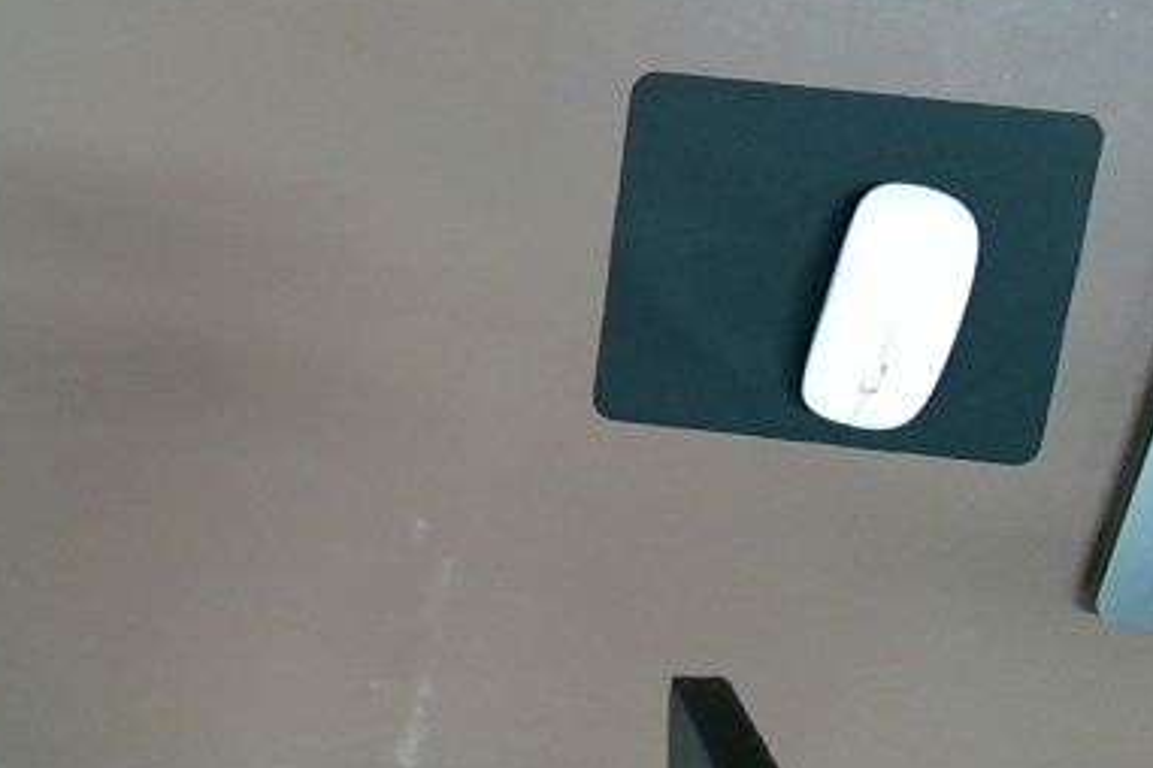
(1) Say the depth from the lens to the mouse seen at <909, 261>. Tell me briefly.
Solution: Maybe 50.6 centimeters.
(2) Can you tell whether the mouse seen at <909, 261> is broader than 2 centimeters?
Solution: Yes.
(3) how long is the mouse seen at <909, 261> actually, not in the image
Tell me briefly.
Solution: Looks like 11.3 centimeters.
